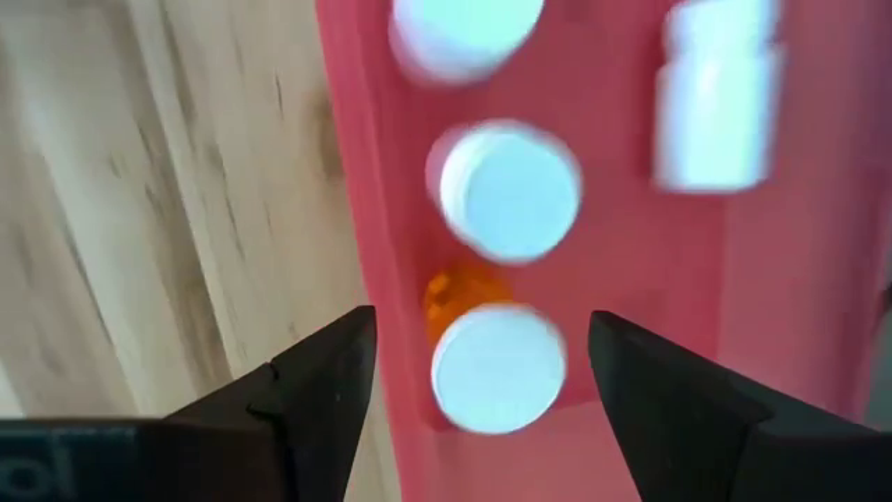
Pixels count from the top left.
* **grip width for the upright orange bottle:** 43 mm
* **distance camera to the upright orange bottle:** 147 mm
